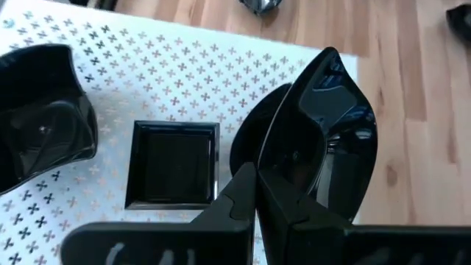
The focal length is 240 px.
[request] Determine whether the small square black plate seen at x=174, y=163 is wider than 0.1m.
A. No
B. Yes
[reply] A
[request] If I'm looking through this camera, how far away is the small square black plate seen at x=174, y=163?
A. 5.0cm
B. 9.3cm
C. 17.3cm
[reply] C
